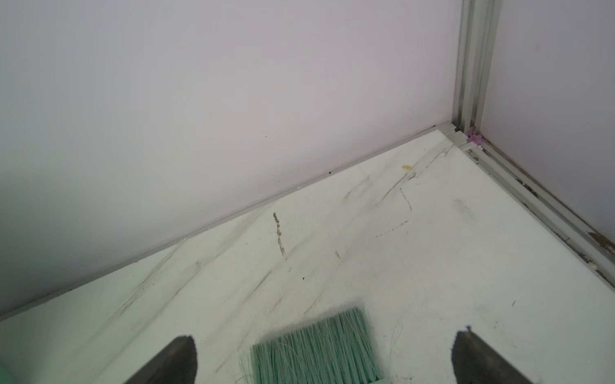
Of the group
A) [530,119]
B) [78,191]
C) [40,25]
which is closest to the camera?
[40,25]

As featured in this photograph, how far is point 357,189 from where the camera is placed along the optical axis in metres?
0.384

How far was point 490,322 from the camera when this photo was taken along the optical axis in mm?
240

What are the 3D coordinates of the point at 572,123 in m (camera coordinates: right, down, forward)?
(0.289, -0.070, 0.284)

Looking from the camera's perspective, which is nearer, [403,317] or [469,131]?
[403,317]

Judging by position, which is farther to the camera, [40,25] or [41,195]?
[41,195]

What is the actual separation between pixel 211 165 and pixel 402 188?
0.868 ft

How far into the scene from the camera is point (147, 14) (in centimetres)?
27.0

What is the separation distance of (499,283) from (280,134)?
1.000 ft

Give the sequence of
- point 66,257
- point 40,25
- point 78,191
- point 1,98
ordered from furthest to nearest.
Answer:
1. point 66,257
2. point 78,191
3. point 1,98
4. point 40,25

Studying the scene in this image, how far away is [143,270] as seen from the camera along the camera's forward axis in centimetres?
40.7

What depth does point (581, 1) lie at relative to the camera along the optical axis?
9.26 inches

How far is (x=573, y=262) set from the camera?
24.8 cm

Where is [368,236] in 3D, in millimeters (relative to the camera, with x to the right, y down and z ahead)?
(75, 51, 332)

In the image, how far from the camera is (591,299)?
0.227 meters

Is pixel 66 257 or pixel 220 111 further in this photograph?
pixel 66 257

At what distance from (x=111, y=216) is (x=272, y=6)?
1.104ft

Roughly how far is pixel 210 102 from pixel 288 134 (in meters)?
0.109

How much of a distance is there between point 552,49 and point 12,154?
593mm

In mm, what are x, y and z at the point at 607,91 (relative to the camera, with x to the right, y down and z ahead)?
(281, -88, 241)

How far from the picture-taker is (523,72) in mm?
319

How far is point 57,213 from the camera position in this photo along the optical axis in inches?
14.72

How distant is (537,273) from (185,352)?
0.307 m
